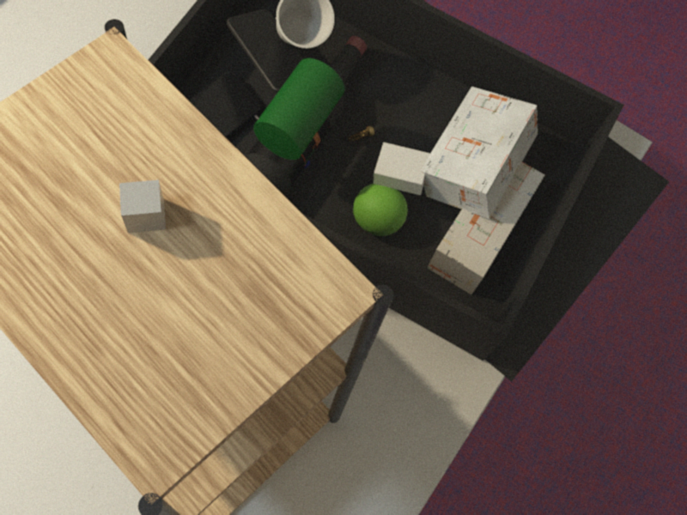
- which is nearer, the mug at 299,109 or the block at 142,206
Format: JSON
- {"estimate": "block"}
- which is nearer, the spot at pixel 247,390 or the spot at pixel 404,39
Format: JSON
- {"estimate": "spot at pixel 247,390"}
- which is nearer, the spot at pixel 629,118 or the box at 400,168
Format: JSON
- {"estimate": "box at 400,168"}
- which is nearer, the spot at pixel 337,318 or the phone at 265,46
Format: JSON
- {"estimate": "spot at pixel 337,318"}
- which is nearer, the spot at pixel 632,57 or the spot at pixel 188,57
Format: JSON
- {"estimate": "spot at pixel 188,57"}
- how far away is the spot at pixel 69,15 from the camera in this shot
(Unit: inches) Round it. Format: JSON
- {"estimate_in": 51}
- what's the real distance the mug at 299,109 to the phone at 265,46
(Unit: inches) Round it. Format: JSON
- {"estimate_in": 7}
- Could you work out the distance between the block at 142,206 and the box at 400,168 (inches)? Round it. Format: JSON
- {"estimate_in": 22}
